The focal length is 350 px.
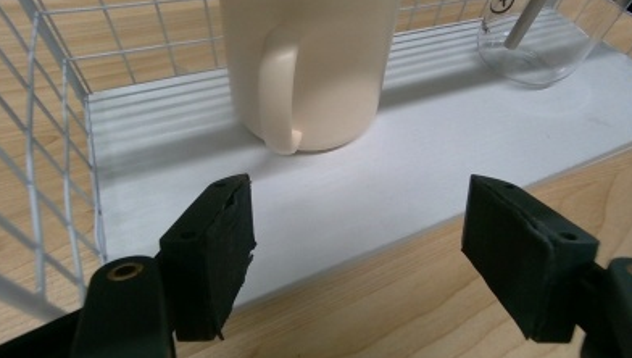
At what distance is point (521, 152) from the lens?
8.11 inches

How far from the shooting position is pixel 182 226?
0.238ft

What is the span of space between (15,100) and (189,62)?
0.353 ft

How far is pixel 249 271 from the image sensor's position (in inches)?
6.00

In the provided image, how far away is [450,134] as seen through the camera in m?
0.210

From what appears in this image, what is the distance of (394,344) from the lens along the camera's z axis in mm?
153

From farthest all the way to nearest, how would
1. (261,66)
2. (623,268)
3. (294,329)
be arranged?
(294,329)
(261,66)
(623,268)

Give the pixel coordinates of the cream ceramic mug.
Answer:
(308, 62)

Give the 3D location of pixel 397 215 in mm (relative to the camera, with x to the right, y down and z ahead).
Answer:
(41, 18, 174)

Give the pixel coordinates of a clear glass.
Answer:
(539,34)

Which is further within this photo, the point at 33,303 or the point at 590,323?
the point at 33,303

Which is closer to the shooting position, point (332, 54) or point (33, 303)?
point (33, 303)

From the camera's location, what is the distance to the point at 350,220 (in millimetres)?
171

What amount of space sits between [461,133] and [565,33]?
0.274 ft

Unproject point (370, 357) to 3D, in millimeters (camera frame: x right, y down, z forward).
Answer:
(23, 77, 150)

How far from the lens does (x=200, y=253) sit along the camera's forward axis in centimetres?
6.8

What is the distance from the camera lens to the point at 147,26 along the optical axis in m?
0.278

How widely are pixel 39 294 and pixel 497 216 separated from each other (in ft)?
0.384

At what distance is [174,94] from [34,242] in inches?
5.20
